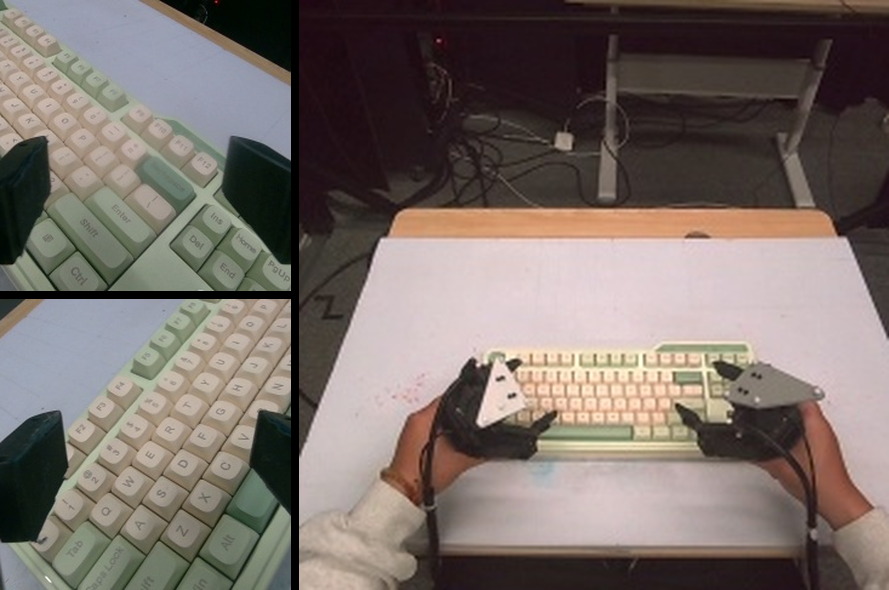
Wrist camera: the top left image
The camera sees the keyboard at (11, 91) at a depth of 7.2 inches.
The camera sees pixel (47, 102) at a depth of 7.2 inches.
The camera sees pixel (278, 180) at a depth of 3.1 inches.
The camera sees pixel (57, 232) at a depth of 5.0 inches.
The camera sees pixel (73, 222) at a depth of 5.2 inches.
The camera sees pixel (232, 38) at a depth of 69.7 inches.
